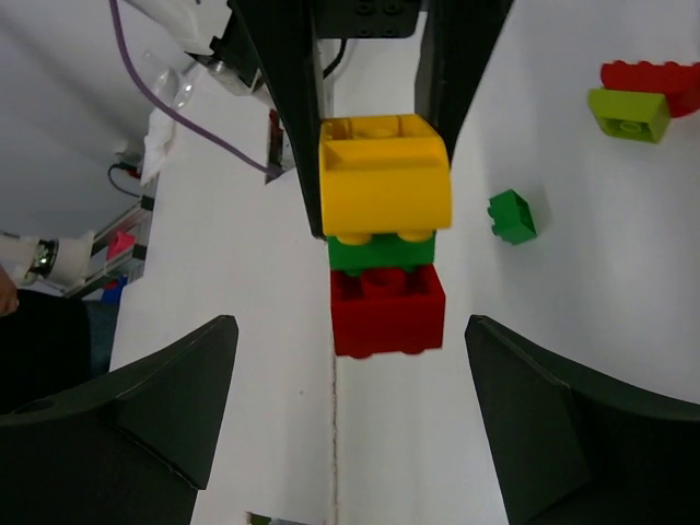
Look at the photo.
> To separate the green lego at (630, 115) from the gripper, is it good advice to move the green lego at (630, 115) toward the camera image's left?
No
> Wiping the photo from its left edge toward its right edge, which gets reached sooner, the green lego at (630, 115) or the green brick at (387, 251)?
The green brick
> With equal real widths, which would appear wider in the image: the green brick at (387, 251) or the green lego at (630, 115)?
The green brick
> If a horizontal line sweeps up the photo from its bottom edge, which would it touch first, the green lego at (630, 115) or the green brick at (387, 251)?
The green brick
